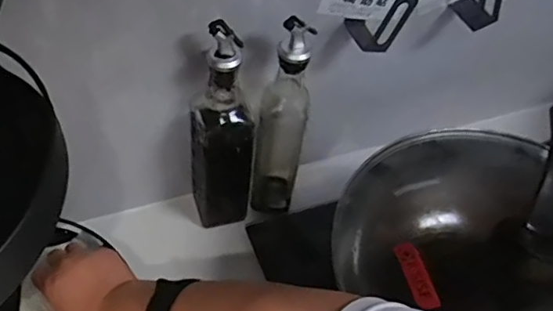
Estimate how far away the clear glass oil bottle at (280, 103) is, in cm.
62.5
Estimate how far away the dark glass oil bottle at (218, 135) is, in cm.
60.5
